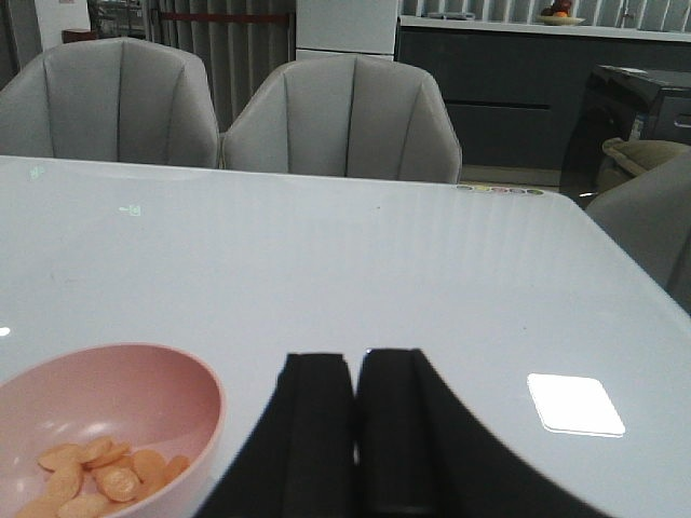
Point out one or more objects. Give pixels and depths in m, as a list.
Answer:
- ham [102,475]: 0.303 m

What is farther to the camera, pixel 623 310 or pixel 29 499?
pixel 623 310

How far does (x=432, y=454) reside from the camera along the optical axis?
0.274 feet

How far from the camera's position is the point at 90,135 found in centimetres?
116.1

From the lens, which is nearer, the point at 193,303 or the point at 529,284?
the point at 193,303

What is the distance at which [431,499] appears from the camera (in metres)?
0.076

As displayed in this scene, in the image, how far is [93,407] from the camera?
33.4 centimetres

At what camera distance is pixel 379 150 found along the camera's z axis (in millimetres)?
1124

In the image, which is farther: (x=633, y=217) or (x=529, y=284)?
(x=633, y=217)

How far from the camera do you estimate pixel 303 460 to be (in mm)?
79

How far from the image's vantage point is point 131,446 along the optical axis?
330mm

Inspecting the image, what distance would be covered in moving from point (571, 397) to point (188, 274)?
14.62 inches

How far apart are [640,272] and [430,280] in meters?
0.253

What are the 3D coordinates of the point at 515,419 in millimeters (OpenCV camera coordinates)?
(123, 122, 379)

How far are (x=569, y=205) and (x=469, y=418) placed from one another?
79.8 centimetres

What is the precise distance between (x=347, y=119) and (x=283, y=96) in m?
0.143

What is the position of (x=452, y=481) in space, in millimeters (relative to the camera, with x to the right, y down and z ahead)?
(15, 31, 72)

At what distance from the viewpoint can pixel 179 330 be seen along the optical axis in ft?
1.494
